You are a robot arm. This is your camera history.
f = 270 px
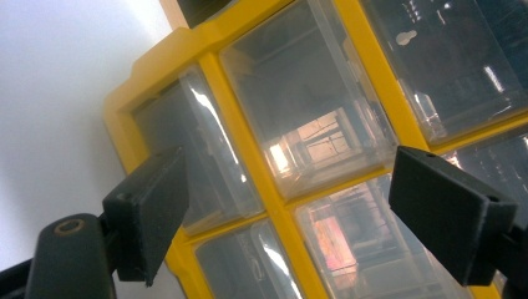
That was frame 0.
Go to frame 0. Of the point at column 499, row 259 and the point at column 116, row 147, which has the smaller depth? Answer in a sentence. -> Of the point at column 499, row 259 and the point at column 116, row 147, the lower depth value goes to the point at column 499, row 259.
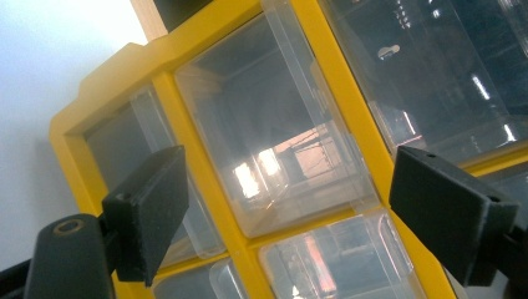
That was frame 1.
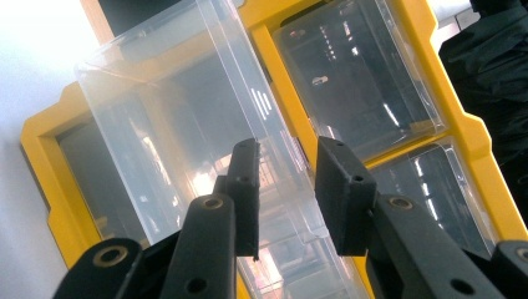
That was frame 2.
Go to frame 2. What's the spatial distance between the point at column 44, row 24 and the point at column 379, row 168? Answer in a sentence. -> The point at column 44, row 24 and the point at column 379, row 168 sit about 372 mm from each other.
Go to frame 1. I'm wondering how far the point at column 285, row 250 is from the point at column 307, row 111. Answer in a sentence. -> A straight line from the point at column 307, row 111 to the point at column 285, row 250 would be 84 mm long.
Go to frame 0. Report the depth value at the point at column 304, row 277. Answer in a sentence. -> Looking through the camera, the point at column 304, row 277 is about 187 mm away.
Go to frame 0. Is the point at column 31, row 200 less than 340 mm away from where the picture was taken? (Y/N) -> Y
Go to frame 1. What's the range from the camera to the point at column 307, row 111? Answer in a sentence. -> From the look of it, the point at column 307, row 111 is 142 mm from the camera.
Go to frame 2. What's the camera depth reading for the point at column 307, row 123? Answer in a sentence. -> Looking through the camera, the point at column 307, row 123 is about 190 mm away.
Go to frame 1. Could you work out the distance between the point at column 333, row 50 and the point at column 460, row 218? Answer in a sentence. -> The point at column 460, row 218 lies at a distance from the point at column 333, row 50 of about 93 mm.
